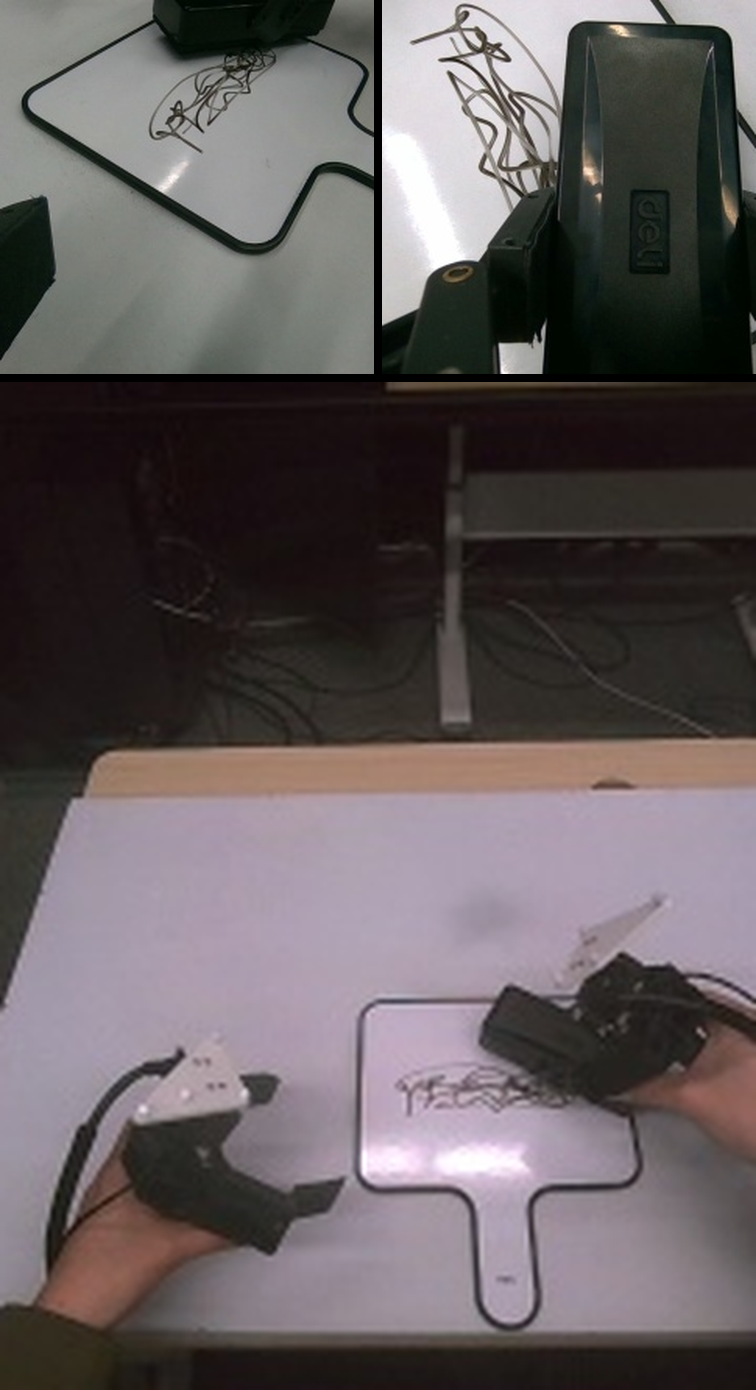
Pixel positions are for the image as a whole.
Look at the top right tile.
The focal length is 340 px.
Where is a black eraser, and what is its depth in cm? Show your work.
Location: (644, 193)
Opposite edges: (558, 197), (739, 196)
Span in the image = √((739 - 558)² + (197 - 196)²) = 181 px
Actual span ≈ 4.3 cm
Depth = focal length × actual span / span in the image = 340 × 4.3 / 181 = 8.1 cm
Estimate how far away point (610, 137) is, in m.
0.082
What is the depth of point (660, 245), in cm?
7.7
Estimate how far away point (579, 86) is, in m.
0.085
